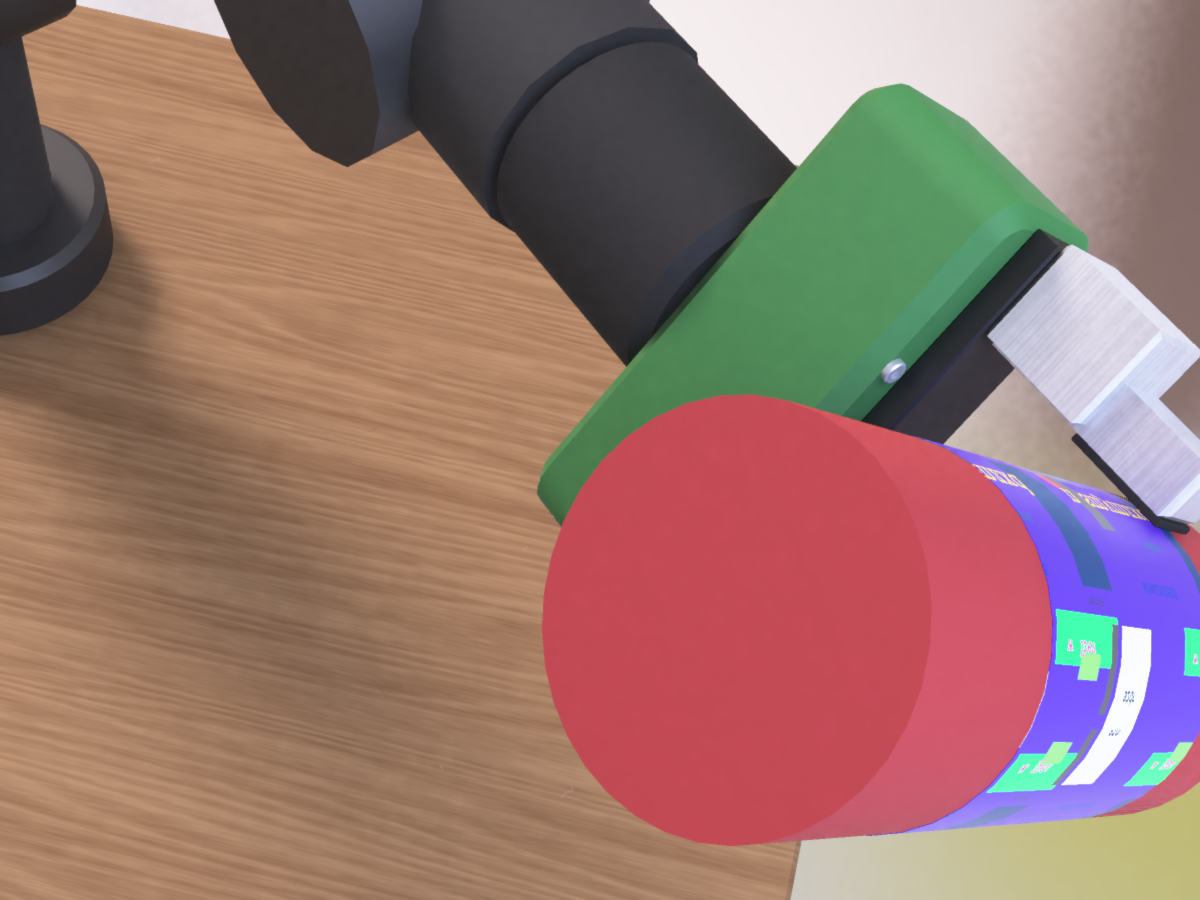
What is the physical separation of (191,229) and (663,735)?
0.641 m

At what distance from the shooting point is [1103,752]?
1.043ft

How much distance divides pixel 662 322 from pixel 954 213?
0.211 feet

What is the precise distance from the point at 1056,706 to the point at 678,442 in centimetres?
6.8

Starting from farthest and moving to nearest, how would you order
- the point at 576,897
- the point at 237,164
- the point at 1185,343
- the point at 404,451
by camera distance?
the point at 237,164 > the point at 404,451 > the point at 576,897 > the point at 1185,343

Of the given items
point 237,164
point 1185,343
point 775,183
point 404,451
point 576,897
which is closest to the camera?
point 1185,343

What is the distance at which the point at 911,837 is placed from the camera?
1.572 m

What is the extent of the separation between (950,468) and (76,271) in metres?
0.606

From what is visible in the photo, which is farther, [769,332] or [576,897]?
[576,897]

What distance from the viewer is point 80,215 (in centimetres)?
83.0

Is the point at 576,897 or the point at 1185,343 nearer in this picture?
the point at 1185,343

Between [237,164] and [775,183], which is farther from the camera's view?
[237,164]

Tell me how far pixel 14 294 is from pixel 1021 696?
0.613m

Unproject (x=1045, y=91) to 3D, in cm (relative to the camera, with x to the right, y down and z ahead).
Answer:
(44.7, -36.0, 205.3)

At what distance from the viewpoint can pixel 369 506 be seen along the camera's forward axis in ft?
2.629

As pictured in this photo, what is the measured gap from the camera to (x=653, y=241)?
39.5 centimetres

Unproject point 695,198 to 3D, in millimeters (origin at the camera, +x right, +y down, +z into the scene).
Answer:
(18, -48, 394)

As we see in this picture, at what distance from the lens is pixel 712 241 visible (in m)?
0.391

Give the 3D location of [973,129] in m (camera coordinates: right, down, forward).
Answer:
(0.073, -0.062, 0.399)

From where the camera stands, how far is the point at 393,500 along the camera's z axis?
0.804 meters

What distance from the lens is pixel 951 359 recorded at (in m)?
0.373

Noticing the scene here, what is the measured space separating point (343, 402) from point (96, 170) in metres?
0.144

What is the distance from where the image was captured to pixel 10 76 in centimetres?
76.0
